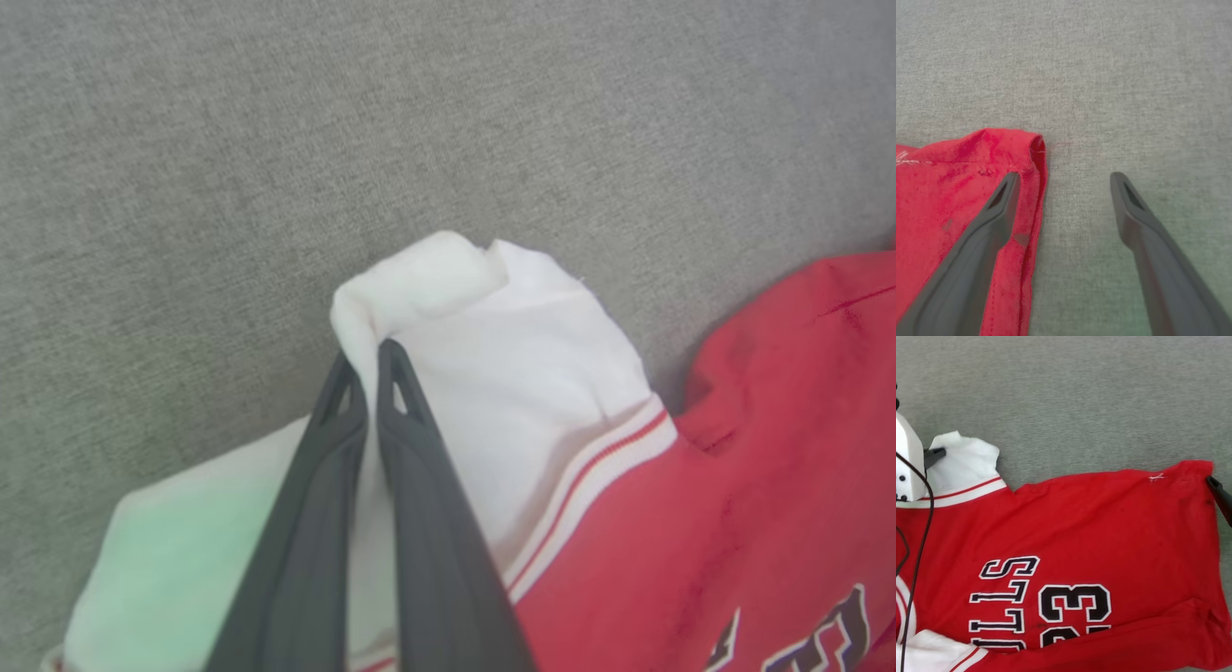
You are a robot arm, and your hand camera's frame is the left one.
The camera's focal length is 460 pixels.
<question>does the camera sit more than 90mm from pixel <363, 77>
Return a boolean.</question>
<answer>true</answer>
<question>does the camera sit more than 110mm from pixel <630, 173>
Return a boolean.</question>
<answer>true</answer>
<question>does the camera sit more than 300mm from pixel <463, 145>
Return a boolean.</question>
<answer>false</answer>
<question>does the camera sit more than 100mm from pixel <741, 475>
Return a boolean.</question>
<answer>true</answer>
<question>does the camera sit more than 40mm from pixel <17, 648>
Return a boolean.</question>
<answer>true</answer>
